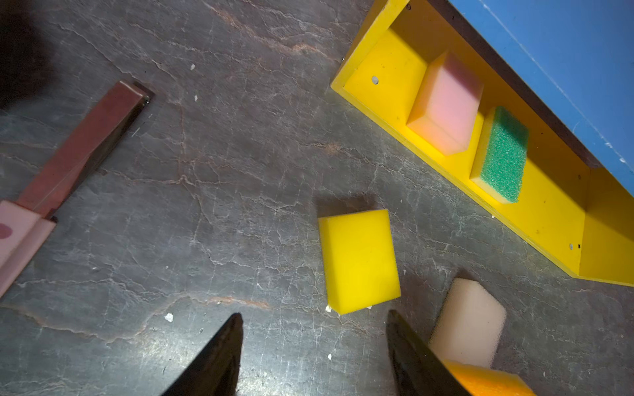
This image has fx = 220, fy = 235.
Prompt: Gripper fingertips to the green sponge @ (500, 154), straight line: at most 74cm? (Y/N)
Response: Y

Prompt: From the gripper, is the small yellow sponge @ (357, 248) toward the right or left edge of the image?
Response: right

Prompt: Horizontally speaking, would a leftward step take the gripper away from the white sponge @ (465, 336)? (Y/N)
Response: Y

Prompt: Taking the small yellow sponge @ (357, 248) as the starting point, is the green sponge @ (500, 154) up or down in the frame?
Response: up

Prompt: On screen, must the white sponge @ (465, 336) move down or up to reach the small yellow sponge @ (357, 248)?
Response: up

